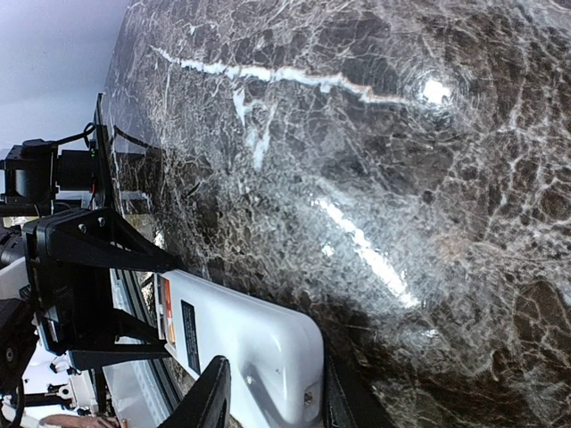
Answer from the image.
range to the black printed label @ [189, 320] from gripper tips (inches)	2.3
